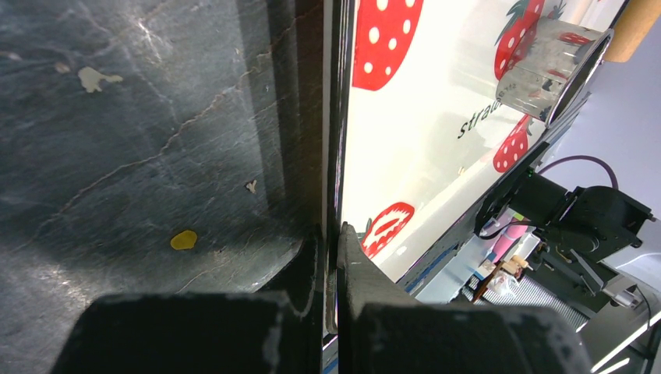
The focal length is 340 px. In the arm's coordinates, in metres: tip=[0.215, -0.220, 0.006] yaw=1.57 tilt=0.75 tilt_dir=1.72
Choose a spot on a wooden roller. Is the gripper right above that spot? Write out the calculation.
Wooden roller: at (634, 23)
Where the gripper would land: (325, 225)
Error right in the image ≈ 0.369 m
Error up in the image ≈ 0.009 m
Image right, in the arm's axes = (cos(yaw), sin(yaw)) = (cos(1.57), sin(1.57)) = (0.001, 1.000)
Image up, in the arm's axes = (-sin(yaw), cos(yaw)) = (-1.000, 0.001)
Move = error right * image right + error up * image up = 0.369 * (0.001, 1.000) + 0.009 * (-1.000, 0.001) = (-0.009, 0.369) m
New position = tip + move = (0.215, -0.220) + (-0.009, 0.369) = (0.206, 0.149) m
Distance to move = sqrt((-0.009)^2 + 0.369^2) = 0.369 m
Lined up (within 0.02 m)? 0.369 >= 0.02, so no
